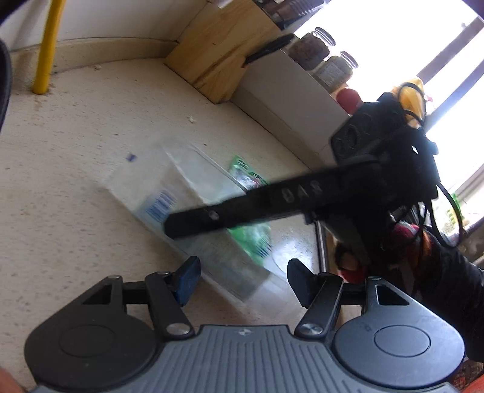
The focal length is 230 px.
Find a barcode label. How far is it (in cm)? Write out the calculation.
Position in the image: (158, 210)
Endpoints: (152, 218), (171, 195)
Size in the image = sqrt((171 - 152)**2 + (218 - 195)**2) = 30 px
Physical size ~ 2.2 cm
Depth = focal length * physical size / size in the image = 230 * 2.2 / 30 = 16.9 cm
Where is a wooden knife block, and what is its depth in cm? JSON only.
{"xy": [212, 52], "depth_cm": 34.0}
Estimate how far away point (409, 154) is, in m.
0.12
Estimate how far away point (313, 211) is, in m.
0.15
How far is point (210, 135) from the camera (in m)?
0.31
